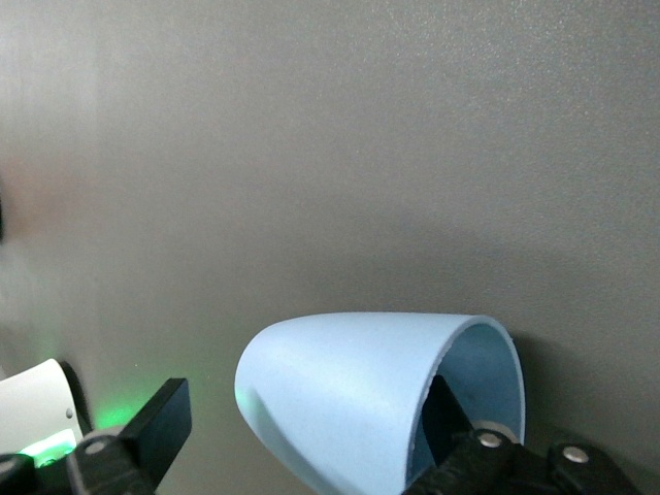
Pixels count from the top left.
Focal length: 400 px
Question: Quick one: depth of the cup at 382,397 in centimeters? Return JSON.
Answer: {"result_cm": 11.2}

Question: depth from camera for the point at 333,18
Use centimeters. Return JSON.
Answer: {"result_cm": 19.5}

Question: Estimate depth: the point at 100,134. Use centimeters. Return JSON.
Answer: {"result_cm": 39.1}

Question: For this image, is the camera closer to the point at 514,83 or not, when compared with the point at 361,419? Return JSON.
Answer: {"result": false}

